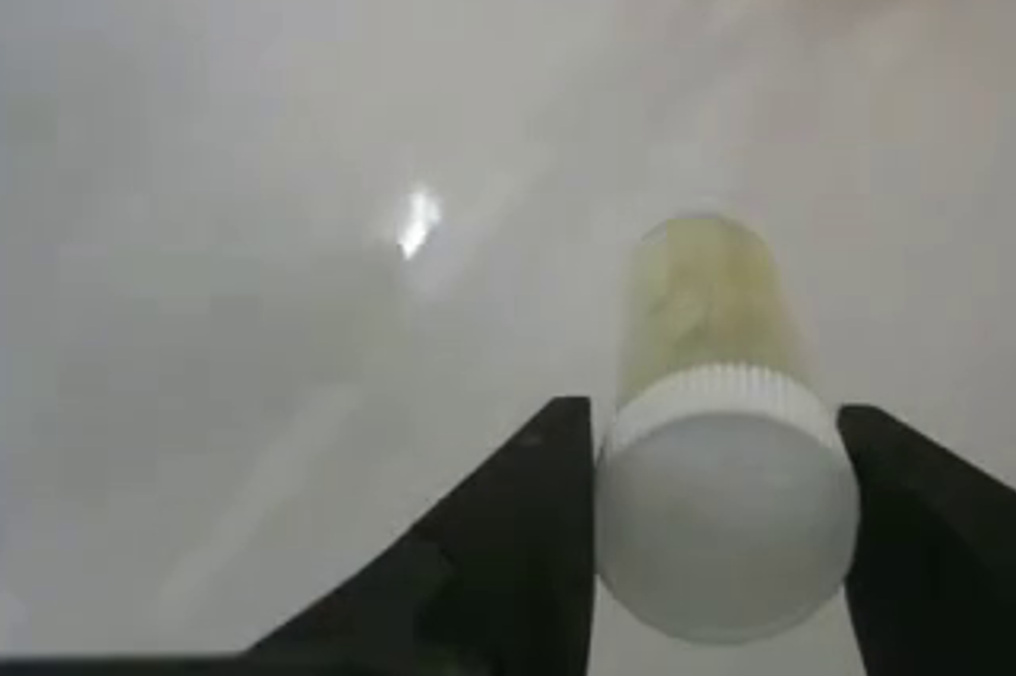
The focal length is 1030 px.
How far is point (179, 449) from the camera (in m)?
0.271
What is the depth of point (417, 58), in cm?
29.0
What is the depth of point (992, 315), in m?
0.364
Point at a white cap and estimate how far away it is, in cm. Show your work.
Position in the image: (709, 518)
Endpoints: (727, 366), (727, 642)
Size in pixels = 642 - 366 = 276 px
Actual size: about 2.8 cm
Depth = focal length * actual size / size in pixels = 1030 * 2.8 / 276 = 10.4 cm
